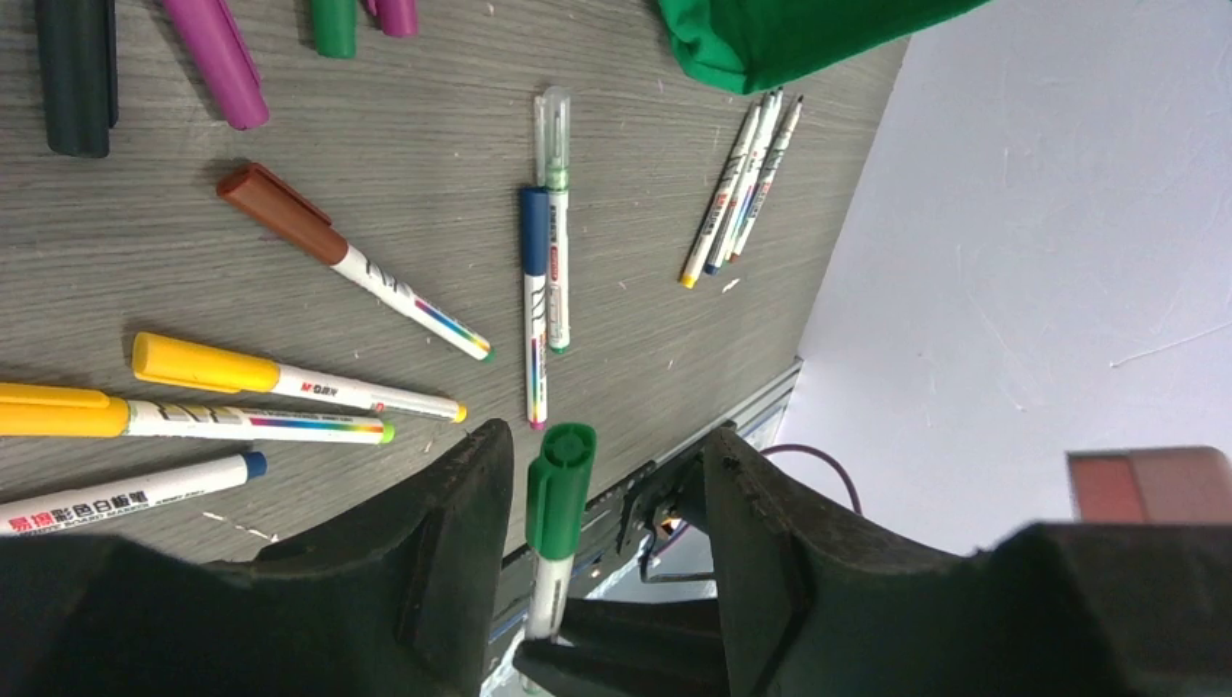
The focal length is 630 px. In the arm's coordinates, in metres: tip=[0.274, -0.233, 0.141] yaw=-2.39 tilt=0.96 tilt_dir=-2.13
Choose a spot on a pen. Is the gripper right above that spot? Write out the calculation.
Pen: at (254, 189)
Spot straight below the gripper: (303, 271)
Gap right in the picture ≈ -0.011 m
Gap up in the picture ≈ 0.035 m
Picture right, in the arm's axes = (cos(yaw), sin(yaw)) = (cos(-2.39), sin(-2.39)) = (-0.731, -0.683)
Picture up, in the arm's axes = (-sin(yaw), cos(yaw)) = (0.683, -0.731)
Move = gap right · picture right + gap up · picture up = -0.011 · (-0.731, -0.683) + 0.035 · (0.683, -0.731) = (0.032, -0.018) m
New position = tip + move = (0.274, -0.233) + (0.032, -0.018) = (0.306, -0.251) m
Length of the move = √(0.032² + (-0.018)²) = 0.037 m
Lined up (within 0.02 m)? 0.037 ≥ 0.02, so no
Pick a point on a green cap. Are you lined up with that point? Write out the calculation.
Green cap: at (558, 475)
Spot straight below the gripper: (303, 271)
Gap right in the picture ≈ -0.021 m, ignoring height (the point only appears right of the landing spot because of the viewpoint)
Gap up in the picture ≈ 0.005 m, ignoring height (the point only appears below the landing spot because of the viewpoint)
Picture right, in the arm's axes = (cos(yaw), sin(yaw)) = (cos(-2.39), sin(-2.39)) = (-0.731, -0.683)
Picture up, in the arm's axes = (-sin(yaw), cos(yaw)) = (0.683, -0.731)
Move = gap right · picture right + gap up · picture up = -0.021 · (-0.731, -0.683) + 0.005 · (0.683, -0.731) = (0.019, 0.011) m
New position = tip + move = (0.274, -0.233) + (0.019, 0.011) = (0.293, -0.222) m
Length of the move = √(0.019² + 0.011²) = 0.022 m
Lined up (within 0.02 m)? 0.022 ≥ 0.02, so no
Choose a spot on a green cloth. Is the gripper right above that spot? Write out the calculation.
Green cloth: at (750, 44)
Spot straight below the gripper: (303, 271)
Gap right in the picture ≈ 0.232 m
Gap up in the picture ≈ 0.036 m
Picture right, in the arm's axes = (cos(yaw), sin(yaw)) = (cos(-2.39), sin(-2.39)) = (-0.731, -0.683)
Picture up, in the arm's axes = (-sin(yaw), cos(yaw)) = (0.683, -0.731)
Move = gap right · picture right + gap up · picture up = 0.232 · (-0.731, -0.683) + 0.036 · (0.683, -0.731) = (-0.145, -0.185) m
New position = tip + move = (0.274, -0.233) + (-0.145, -0.185) = (0.129, -0.418) m
Length of the move = √((-0.145)² + (-0.185)²) = 0.235 m
Lined up (within 0.02 m)? 0.235 ≥ 0.02, so no
